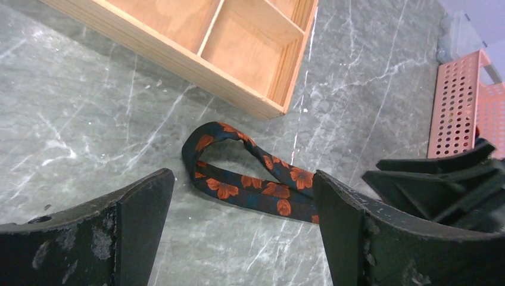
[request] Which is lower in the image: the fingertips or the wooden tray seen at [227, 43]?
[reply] The fingertips are lower in the image.
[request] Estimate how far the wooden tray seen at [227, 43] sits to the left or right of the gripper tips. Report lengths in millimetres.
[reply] To line the gripper up with the wooden tray seen at [227, 43], it needs to move 26 millimetres left.
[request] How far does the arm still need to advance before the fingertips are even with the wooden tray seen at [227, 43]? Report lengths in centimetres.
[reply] Along where the gripper points, the separation between its tips and the wooden tray seen at [227, 43] is 21.0 centimetres.
